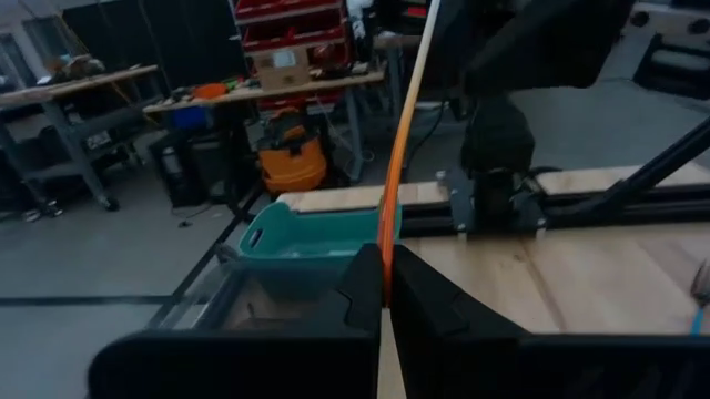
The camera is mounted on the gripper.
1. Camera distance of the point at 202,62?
392.2 cm
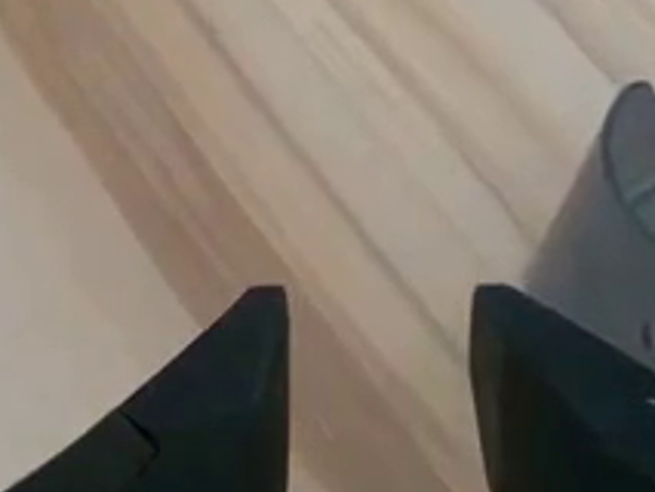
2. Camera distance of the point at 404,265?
26.9 cm
